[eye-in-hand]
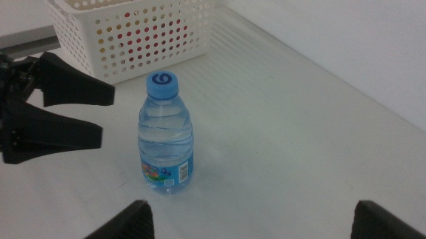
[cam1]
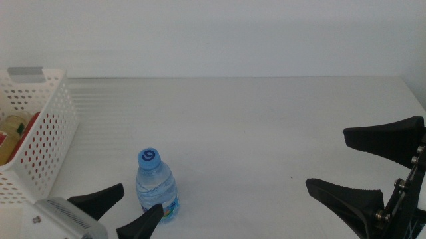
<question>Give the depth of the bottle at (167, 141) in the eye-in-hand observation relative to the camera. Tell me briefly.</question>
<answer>Around 365 millimeters.</answer>
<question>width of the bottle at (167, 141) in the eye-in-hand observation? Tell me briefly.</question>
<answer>61 millimeters wide.</answer>
